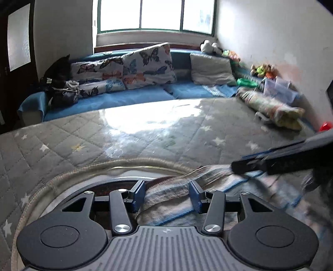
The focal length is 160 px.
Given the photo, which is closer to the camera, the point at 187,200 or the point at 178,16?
the point at 187,200

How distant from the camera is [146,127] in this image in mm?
296

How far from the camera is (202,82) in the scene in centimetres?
164.4

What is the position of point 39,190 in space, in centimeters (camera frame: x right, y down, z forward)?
(-19.0, 6.5, 16.2)

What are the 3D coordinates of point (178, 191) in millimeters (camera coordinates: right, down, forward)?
(10, 48, 160)

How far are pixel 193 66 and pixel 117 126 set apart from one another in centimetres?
171.1

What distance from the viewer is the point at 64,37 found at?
1.115 m

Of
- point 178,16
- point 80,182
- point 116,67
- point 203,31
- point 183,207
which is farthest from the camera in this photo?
point 203,31

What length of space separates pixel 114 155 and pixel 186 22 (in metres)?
2.815

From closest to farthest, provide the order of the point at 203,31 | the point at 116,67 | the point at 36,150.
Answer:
the point at 36,150
the point at 116,67
the point at 203,31

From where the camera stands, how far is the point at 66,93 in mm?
1021

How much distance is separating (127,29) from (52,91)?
1663mm

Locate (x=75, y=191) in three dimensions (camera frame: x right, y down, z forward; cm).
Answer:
(-12.4, 6.0, 17.3)

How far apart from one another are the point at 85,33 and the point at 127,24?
0.930m

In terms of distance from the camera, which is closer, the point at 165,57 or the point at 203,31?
the point at 165,57

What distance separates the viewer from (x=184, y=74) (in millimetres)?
1725

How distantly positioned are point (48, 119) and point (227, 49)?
2.658 meters

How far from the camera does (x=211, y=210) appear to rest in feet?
0.255

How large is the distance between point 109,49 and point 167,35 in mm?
986

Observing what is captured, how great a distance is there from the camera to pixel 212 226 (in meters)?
0.063

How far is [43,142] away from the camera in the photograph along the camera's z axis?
9.59 inches

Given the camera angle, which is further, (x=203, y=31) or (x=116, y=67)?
(x=203, y=31)

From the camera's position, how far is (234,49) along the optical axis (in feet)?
6.416
